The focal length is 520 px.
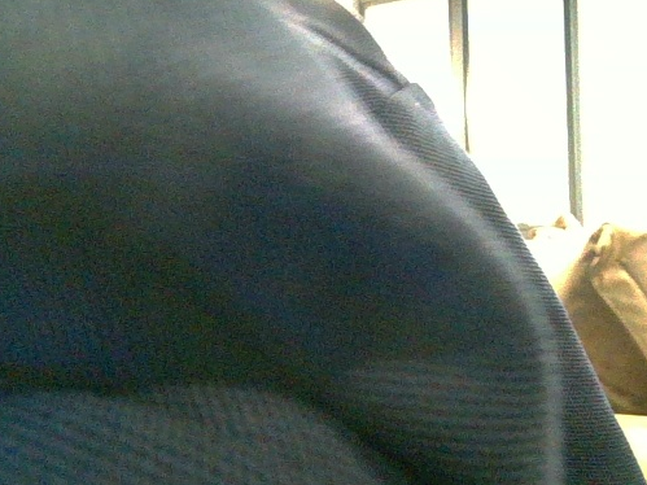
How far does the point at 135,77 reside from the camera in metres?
0.060

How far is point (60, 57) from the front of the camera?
59 millimetres

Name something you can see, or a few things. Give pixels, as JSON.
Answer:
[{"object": "dark navy clothes", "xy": [224, 252]}]

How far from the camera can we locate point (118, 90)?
0.060 m

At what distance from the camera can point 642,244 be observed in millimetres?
606

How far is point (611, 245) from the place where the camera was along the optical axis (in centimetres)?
61.1

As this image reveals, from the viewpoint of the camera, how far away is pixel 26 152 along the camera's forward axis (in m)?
0.059
